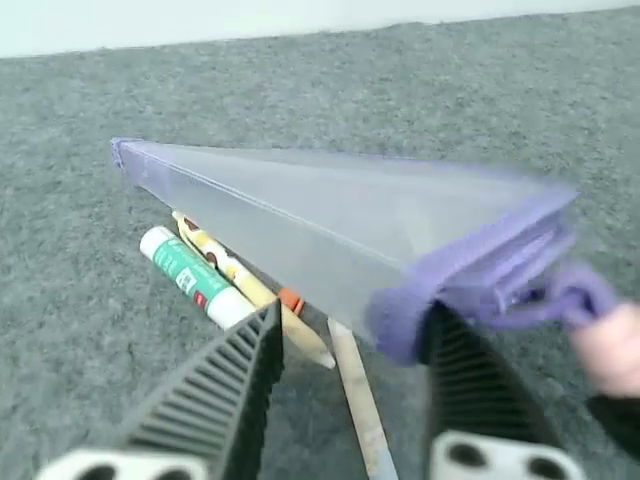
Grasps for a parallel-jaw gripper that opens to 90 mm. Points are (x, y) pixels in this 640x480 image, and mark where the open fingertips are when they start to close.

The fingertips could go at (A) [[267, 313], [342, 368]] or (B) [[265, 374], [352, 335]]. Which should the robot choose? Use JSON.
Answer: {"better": "B", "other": "blocked"}

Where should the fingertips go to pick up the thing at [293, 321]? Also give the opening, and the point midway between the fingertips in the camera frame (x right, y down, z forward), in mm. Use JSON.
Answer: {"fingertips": [[283, 366], [321, 322]], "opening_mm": 33, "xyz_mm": [-8, 54, 236]}

